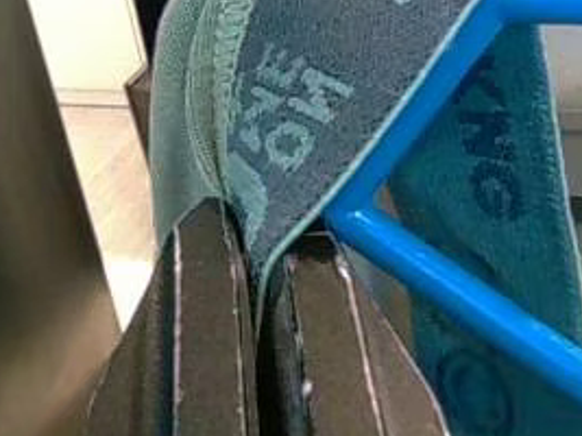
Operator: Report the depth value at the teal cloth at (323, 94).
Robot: 0.095 meters.
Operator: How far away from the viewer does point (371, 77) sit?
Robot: 0.093 meters.
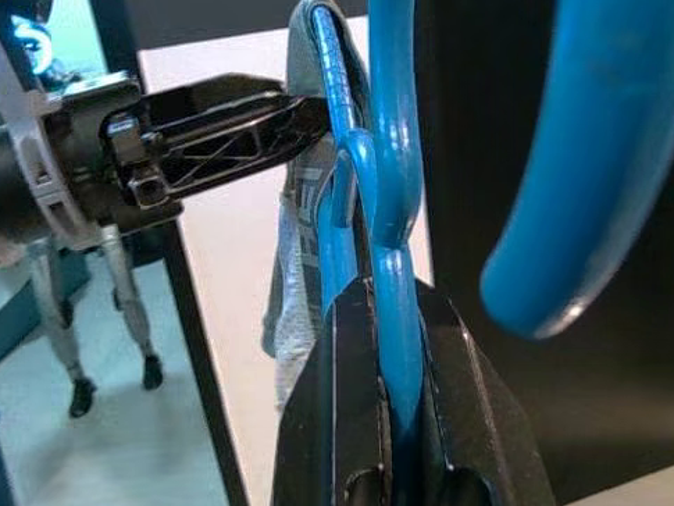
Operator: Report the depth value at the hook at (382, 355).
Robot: 0.076 meters.
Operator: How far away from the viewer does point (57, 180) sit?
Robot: 0.191 meters.
